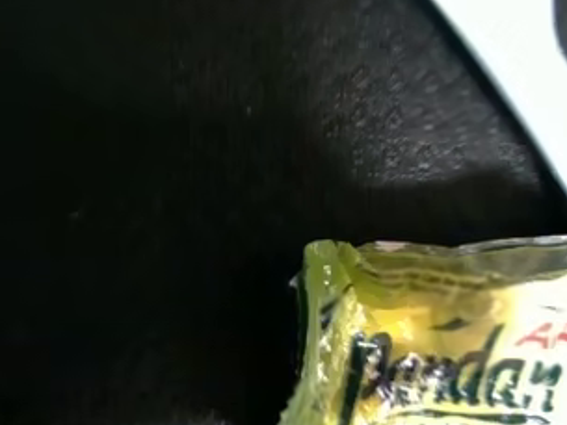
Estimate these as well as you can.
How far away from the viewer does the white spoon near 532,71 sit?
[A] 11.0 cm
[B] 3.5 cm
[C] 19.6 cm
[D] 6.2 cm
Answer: [A]
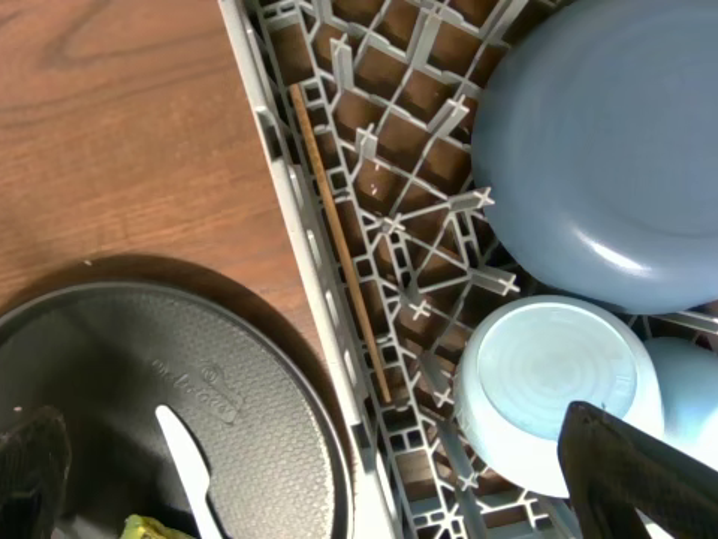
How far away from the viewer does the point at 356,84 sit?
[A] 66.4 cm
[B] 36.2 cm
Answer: [B]
